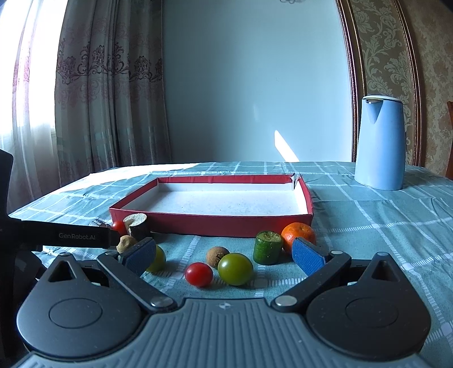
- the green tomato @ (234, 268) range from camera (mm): 184
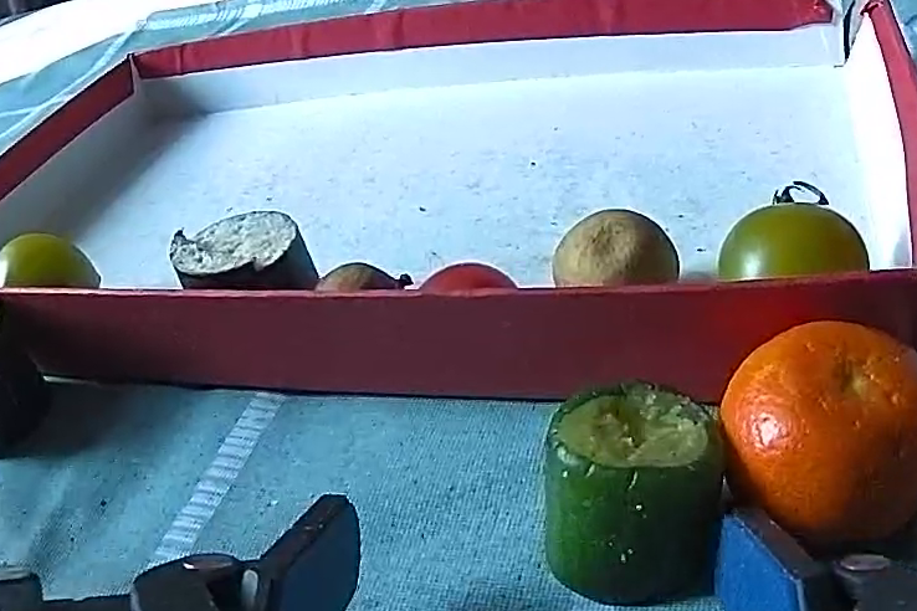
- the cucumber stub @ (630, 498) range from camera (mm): 150
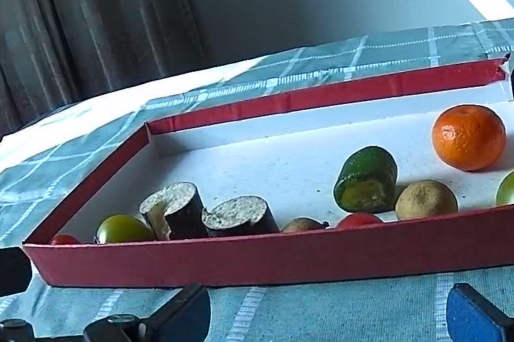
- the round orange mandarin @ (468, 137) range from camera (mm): 266
